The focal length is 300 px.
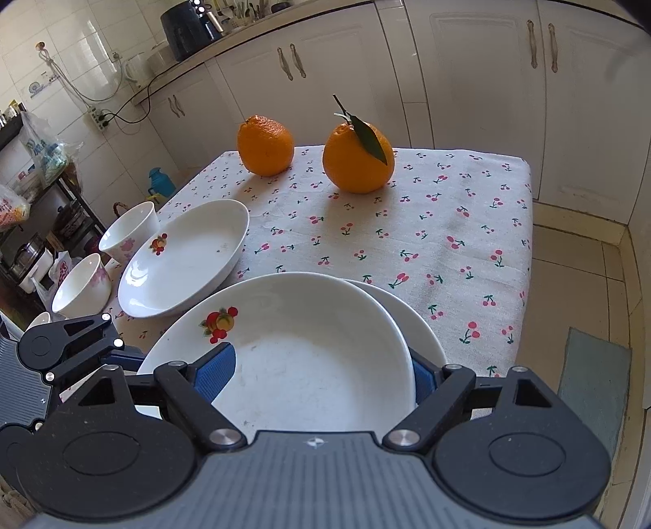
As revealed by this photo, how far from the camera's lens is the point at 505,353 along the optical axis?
0.17 metres

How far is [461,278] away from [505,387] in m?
0.16

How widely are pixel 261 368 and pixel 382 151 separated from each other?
0.736ft

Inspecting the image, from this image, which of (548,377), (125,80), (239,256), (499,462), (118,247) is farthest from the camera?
(125,80)

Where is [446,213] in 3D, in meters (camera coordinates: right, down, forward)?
(0.125, -0.063, 0.265)

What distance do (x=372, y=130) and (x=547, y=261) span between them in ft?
2.81

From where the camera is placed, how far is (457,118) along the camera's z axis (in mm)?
767

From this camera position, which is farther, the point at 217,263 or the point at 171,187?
the point at 171,187

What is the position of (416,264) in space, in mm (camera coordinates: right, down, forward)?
(83, -13, 242)

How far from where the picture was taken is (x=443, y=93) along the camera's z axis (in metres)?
0.73

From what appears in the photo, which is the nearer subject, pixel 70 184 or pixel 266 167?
pixel 266 167

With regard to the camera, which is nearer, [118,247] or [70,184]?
[118,247]

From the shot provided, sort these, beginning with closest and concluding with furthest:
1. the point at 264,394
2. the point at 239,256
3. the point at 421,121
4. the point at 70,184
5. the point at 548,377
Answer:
the point at 264,394
the point at 239,256
the point at 548,377
the point at 421,121
the point at 70,184

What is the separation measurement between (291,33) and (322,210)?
2.923 ft

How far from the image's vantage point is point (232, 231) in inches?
13.39

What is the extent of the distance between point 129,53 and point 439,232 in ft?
7.04

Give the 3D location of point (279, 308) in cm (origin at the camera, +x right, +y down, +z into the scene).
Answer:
(-2.2, 1.7, 18.1)

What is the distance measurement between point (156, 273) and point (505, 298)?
378mm

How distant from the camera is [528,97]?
0.57m

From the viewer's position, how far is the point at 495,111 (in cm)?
67.3

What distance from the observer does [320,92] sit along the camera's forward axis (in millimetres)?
946

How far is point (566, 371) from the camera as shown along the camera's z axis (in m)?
0.55

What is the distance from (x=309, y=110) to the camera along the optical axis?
1.04 meters
